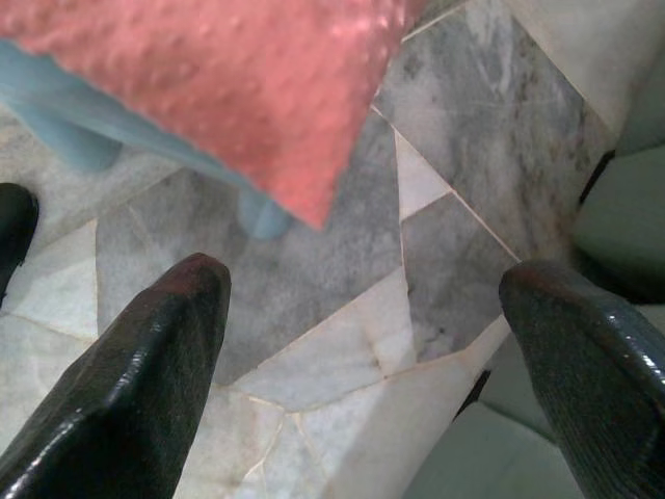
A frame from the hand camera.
Please report the distance between the lens and the surface at (x=206, y=119).
Options: 41 centimeters | 28 centimeters
28 centimeters
Need the closer of the surface at (x=129, y=58) and the surface at (x=403, y=332) to the camera.
Options: the surface at (x=129, y=58) | the surface at (x=403, y=332)
the surface at (x=129, y=58)
In the actual world, the surface at (x=210, y=234) is how far from the surface at (x=452, y=246)?
Options: 17 centimeters | 59 centimeters | 39 centimeters | 26 centimeters
39 centimeters
Along the viewing direction, how far away is the surface at (x=210, y=234)?
Options: 38 centimeters | 63 centimeters
63 centimeters
